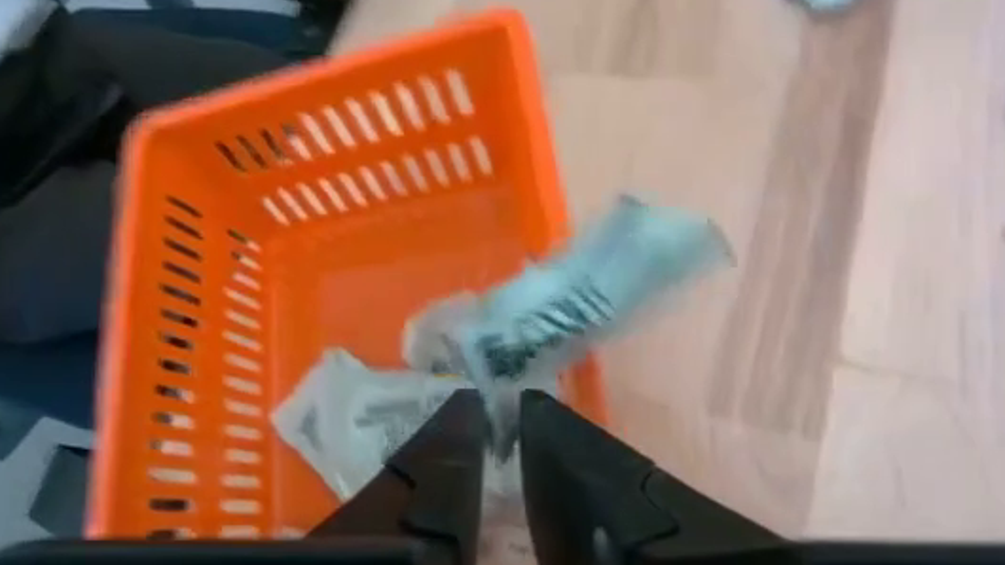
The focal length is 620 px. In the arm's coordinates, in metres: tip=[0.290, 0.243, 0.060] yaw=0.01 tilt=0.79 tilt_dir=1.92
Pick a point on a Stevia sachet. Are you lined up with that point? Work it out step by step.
Stevia sachet: pixel (586, 294)
Going straight down, the gripper lands at: (552, 461)
Gap right in the image: about 0.018 m
Gap up in the image: about 0.017 m
Image right, in the arm's axes = (cos(yaw), sin(yaw)) = (cos(0.01), sin(0.01)) = (1.000, 0.010)
Image up, in the arm's axes = (-sin(yaw), cos(yaw)) = (-0.010, 1.000)
Move = gap right * image right + gap up * image up = 0.018 * (1.000, 0.010) + 0.017 * (-0.010, 1.000) = (0.018, 0.017) m
Goal = tip + move = (0.290, 0.243) + (0.018, 0.017) = (0.308, 0.260) m
Length of the move = sqrt(0.018^2 + 0.017^2) = 0.025 m
Lined up (within 0.02 m)? 0.025 >= 0.02, so no
